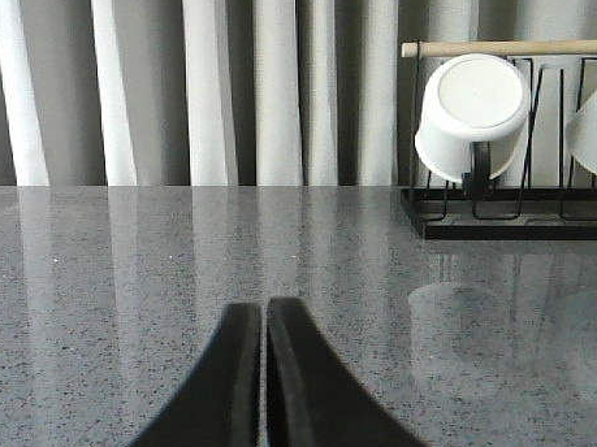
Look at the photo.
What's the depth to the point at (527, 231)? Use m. Close to 0.612 metres.
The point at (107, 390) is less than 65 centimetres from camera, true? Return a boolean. true
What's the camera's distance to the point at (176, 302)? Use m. It's 0.478 metres away.
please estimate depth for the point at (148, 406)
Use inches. Depth: 13.9 inches.
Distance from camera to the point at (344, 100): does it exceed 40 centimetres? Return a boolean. true
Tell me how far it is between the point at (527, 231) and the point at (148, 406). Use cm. Looks like 40.3 centimetres.
